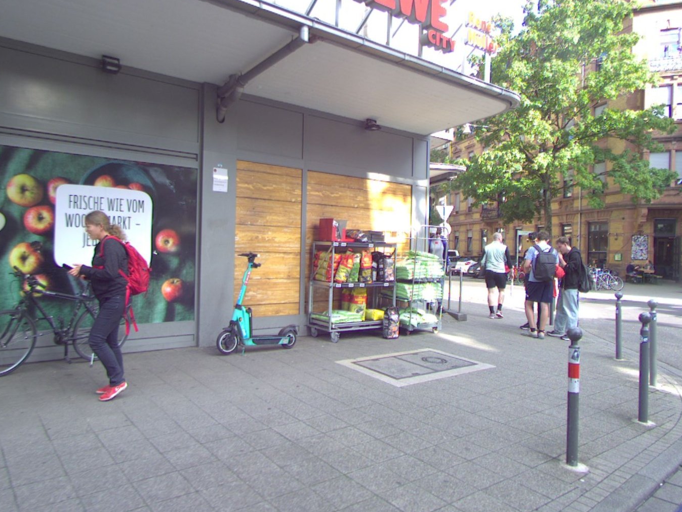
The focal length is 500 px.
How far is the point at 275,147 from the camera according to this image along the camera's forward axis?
7249 mm

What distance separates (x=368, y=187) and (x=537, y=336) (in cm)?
372

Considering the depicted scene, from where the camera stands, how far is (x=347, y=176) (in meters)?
8.20

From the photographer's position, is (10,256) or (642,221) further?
(642,221)

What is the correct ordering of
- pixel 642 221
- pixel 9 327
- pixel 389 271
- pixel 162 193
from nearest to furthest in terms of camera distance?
pixel 9 327 → pixel 162 193 → pixel 389 271 → pixel 642 221

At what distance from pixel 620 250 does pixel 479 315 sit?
2547cm

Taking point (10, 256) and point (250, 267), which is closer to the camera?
point (10, 256)

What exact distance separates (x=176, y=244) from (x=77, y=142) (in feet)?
5.38

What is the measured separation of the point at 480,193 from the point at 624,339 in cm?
2593

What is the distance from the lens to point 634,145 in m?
31.5

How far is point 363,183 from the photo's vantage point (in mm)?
8440

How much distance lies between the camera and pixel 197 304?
6.48m

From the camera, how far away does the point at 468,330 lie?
888 cm

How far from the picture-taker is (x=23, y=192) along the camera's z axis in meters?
5.19

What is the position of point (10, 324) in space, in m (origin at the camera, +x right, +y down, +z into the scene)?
(-3.16, 0.63, 4.55)

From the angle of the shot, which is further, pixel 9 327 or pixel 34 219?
pixel 34 219

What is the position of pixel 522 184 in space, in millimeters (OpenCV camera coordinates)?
(10386, -3958, 30079)

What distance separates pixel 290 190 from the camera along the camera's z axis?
746 cm

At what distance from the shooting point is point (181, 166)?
6303 millimetres

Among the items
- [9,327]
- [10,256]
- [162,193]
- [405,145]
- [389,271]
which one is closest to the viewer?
[9,327]

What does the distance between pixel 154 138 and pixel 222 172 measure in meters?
0.98

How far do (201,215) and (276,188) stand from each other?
4.27 feet

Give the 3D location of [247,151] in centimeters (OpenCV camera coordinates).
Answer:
(-132, -141, 696)
